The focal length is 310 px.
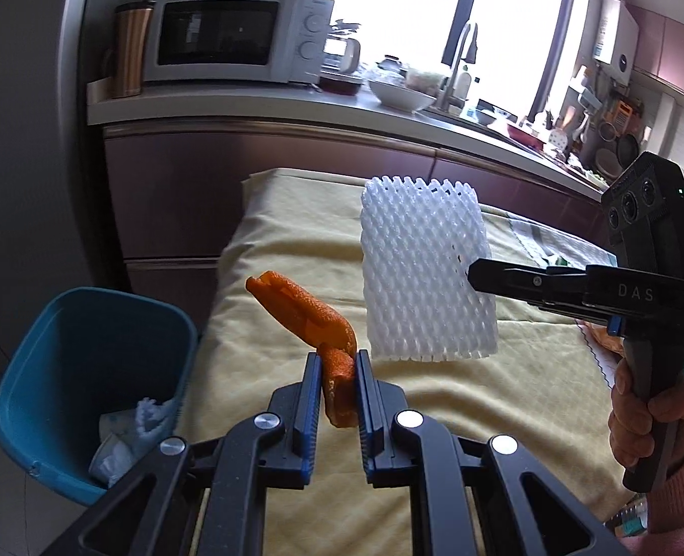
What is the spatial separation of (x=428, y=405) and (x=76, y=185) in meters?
0.65

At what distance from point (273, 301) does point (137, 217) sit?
589mm

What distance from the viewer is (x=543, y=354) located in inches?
9.78

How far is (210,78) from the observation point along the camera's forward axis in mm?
594

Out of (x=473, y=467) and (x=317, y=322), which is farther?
(x=317, y=322)

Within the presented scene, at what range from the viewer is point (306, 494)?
0.421 ft

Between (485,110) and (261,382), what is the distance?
155.4 centimetres

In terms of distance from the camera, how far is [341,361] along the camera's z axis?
4.76 inches

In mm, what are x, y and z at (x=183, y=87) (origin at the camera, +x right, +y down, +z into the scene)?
(-323, -393, 489)

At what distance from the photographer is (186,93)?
1.478 feet

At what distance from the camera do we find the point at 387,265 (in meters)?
0.17

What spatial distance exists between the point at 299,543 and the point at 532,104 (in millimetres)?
2028

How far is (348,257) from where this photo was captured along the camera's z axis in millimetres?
288

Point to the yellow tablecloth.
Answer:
(433, 410)

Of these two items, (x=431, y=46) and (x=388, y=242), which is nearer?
(x=388, y=242)

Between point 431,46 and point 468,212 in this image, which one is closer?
point 468,212

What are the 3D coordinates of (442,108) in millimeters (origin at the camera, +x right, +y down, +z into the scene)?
(408, -679, 1067)

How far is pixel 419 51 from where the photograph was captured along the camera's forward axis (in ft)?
3.38
